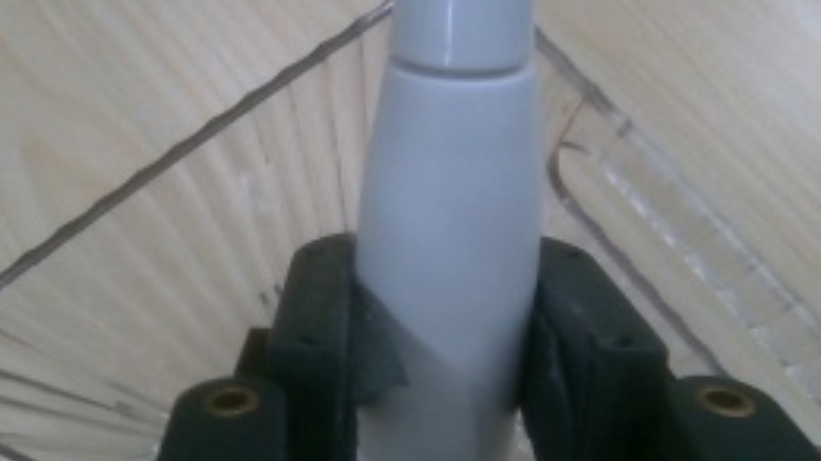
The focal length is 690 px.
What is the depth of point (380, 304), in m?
0.088
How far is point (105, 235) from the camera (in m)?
0.205
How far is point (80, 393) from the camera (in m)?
0.189
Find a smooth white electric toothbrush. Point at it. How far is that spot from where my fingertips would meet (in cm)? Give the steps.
Where the fingertips would meet: at (425, 282), depth ≈ 11.2 cm
Smooth white electric toothbrush: at (453, 279), depth ≈ 8.3 cm
Forward = object depth - fingertip depth = 8.3 - 11.2 = -2.9 cm
Right of the fingertips ≈ 0.1 cm
Down from the fingertips ≈ -0.2 cm
Distance = √(forward² + right² + down²) = √((-2.9)² + 0.1² + (-0.2)²) = 2.9 cm
